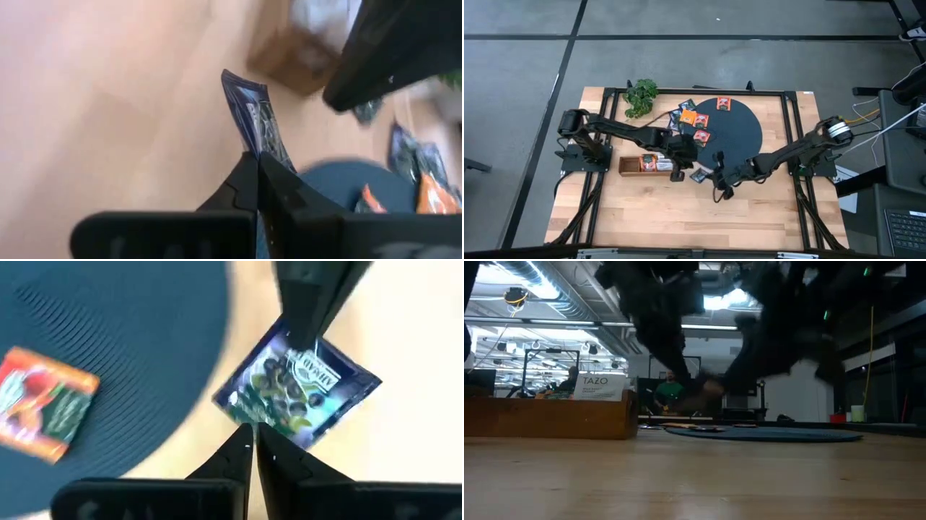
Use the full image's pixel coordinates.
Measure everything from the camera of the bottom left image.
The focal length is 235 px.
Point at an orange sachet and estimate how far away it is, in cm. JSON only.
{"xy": [47, 401], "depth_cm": 17.9}
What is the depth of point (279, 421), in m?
0.138
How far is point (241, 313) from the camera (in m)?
0.216
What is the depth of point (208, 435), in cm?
19.0
